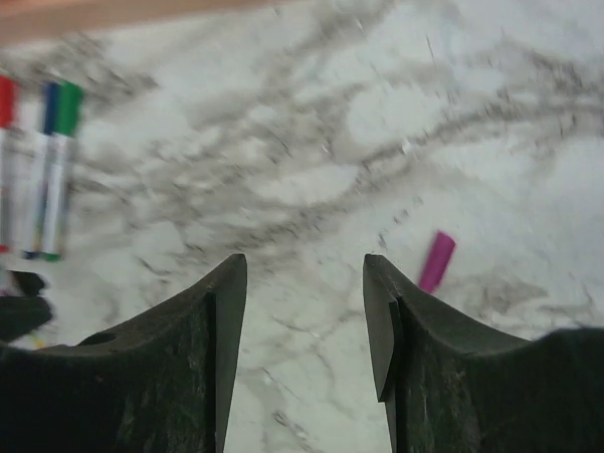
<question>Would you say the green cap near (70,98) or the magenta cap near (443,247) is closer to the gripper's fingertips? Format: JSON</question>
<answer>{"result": "magenta cap"}</answer>
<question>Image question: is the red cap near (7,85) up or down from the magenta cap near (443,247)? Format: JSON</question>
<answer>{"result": "up"}</answer>
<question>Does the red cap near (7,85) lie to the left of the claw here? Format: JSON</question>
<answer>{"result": true}</answer>
